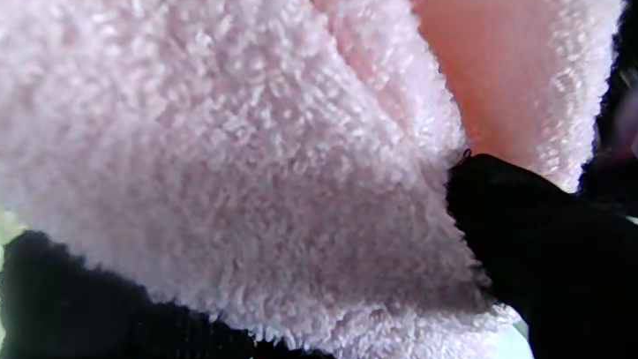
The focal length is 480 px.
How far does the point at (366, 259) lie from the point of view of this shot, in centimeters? 8.3
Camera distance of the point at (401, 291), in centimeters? 8.7
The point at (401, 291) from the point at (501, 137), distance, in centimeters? 3.9
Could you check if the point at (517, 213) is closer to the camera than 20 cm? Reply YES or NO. YES
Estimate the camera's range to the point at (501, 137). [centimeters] 10.0
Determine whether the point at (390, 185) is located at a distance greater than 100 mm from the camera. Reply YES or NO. NO
